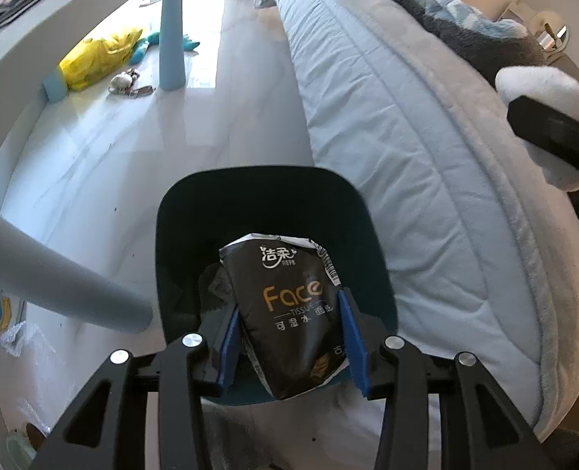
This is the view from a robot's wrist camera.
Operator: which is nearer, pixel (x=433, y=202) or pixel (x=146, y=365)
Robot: pixel (x=146, y=365)
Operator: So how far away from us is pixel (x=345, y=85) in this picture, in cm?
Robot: 30.3 cm
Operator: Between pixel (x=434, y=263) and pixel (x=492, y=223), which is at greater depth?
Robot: pixel (x=434, y=263)
